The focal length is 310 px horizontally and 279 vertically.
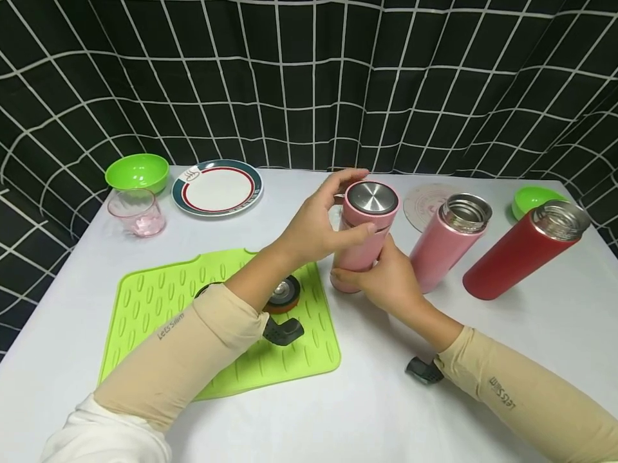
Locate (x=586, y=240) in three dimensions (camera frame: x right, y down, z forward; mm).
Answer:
(563, 20, 591)

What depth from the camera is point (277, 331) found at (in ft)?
1.194

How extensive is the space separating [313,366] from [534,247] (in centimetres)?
34.5

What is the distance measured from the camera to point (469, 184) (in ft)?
2.210

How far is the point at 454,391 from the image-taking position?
41.1cm

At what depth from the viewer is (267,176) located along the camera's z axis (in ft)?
2.204

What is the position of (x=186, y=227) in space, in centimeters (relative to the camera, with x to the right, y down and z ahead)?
(-22.9, -0.8, 58.9)

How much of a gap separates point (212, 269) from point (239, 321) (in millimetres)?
217

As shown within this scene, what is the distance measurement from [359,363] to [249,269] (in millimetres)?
229

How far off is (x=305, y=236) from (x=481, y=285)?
0.328m

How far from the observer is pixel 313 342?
1.472 feet

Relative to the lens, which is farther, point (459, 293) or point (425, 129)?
point (425, 129)

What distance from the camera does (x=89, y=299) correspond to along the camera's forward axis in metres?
0.492

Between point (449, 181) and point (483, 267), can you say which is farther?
point (449, 181)

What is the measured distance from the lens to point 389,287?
15.27 inches

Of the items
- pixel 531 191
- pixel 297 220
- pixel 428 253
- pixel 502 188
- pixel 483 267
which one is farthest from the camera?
pixel 502 188

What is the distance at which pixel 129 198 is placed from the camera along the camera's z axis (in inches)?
21.83

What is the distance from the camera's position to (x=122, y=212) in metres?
0.564

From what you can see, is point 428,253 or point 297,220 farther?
point 428,253

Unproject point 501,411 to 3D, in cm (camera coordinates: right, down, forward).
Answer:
(21.0, 21.8, 32.3)

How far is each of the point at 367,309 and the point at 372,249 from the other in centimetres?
14.0

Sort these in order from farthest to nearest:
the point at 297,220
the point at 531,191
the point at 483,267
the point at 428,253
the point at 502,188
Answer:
the point at 502,188 > the point at 531,191 > the point at 483,267 > the point at 428,253 > the point at 297,220

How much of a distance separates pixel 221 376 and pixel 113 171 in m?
0.474
